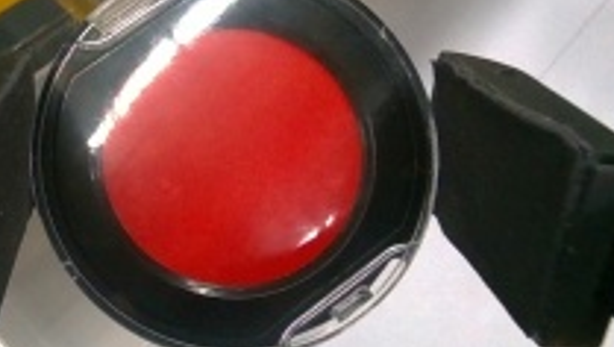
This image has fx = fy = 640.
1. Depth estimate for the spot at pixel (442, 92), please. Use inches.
4.3 inches
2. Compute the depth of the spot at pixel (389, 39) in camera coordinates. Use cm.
9.5 centimeters
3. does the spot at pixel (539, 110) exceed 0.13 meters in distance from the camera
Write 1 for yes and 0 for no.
0
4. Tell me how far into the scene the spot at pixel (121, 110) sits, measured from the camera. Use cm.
8.7 centimeters
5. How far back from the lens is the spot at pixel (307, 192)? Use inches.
3.6 inches
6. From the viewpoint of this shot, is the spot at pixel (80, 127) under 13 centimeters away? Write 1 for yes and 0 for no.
1
